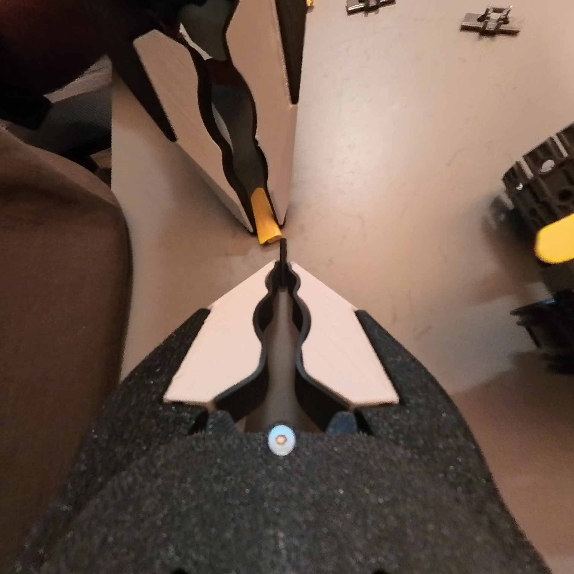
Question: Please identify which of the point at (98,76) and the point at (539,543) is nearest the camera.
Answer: The point at (539,543).

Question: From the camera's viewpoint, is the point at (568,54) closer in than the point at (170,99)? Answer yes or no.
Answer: No.

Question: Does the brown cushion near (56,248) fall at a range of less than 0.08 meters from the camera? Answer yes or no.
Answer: No.

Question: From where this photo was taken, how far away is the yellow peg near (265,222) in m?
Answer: 0.158 meters.

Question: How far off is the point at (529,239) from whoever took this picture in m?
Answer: 0.137 meters.

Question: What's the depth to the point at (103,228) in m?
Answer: 0.154 meters.

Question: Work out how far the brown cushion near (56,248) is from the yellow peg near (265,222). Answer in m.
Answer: 0.119 meters.

